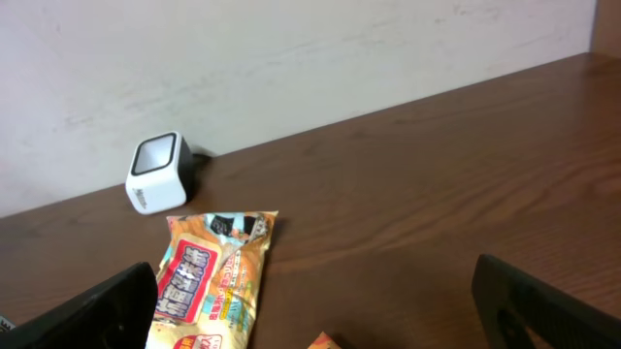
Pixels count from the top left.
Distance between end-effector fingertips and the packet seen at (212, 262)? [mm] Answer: Close to 244 mm.
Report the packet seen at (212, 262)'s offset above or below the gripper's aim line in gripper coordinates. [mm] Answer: It's 139 mm down.
